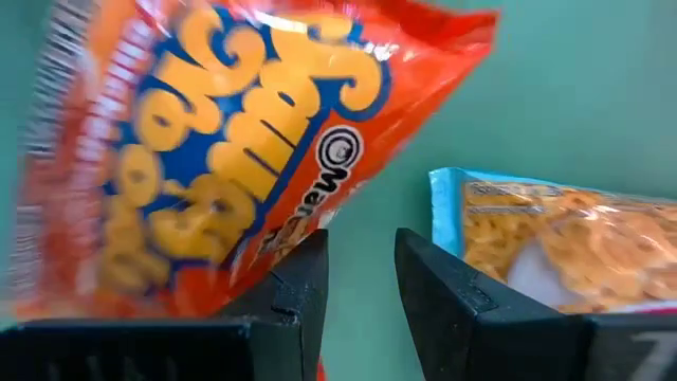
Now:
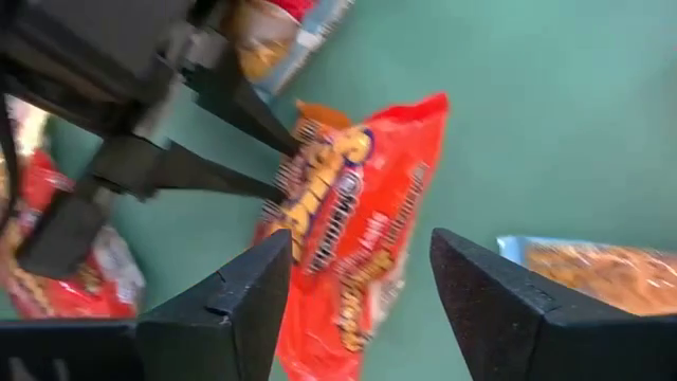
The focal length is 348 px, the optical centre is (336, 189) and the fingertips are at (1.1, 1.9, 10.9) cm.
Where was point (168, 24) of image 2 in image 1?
out of view
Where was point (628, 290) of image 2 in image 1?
[580, 245]
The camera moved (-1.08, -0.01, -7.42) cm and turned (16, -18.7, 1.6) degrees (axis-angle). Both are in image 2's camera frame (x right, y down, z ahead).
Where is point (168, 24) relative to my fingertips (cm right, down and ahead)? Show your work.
Same point in image 1: out of view, so can't triangulate
Depth by eye ≈ 13.1 cm
Right of the camera = (x − centre x) × depth ÷ focal length = (168 − 336) × 13.1 ÷ 348 = -6.3 cm
Down from the camera = (y − centre y) × depth ÷ focal length = (24 − 189) × 13.1 ÷ 348 = -6.2 cm
From the fingertips = (right, down, depth) − fingertips = (-6.3, -6.2, 13.1) − (1.1, 1.9, 10.9) = (-7.4, -8.1, 2.2) cm
Between the fingers? no
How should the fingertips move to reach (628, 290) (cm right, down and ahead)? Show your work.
Same point in image 1: (580, 245)
Lens distortion: small
Without the rotation = (580, 245) rotated by (-16, 18.7, -1.6) degrees = (865, 389)
Disparity in x = 865 − 628 = 237 px
Pixels from centre = 865 − 336 = 529 px
Depth = (focal length × move right − pixels from centre × move ahead) ÷ disparity = (348 × (-1.08) − 529 × (-7.42)) ÷ 237 = (-375.84 − (-3925.18)) ÷ 237 = 3549.34 ÷ 237 = 15.0 cm
Right of the camera ≈ 12.8 cm
Down from the camera ≈ 4.4 cm
From the fingertips = (right, down, depth) − fingertips = (12.8, 4.4, 15.0) − (1.1, 1.9, 10.9) = (11.7, 2.5, 4.1) cm
Between the fingers? no
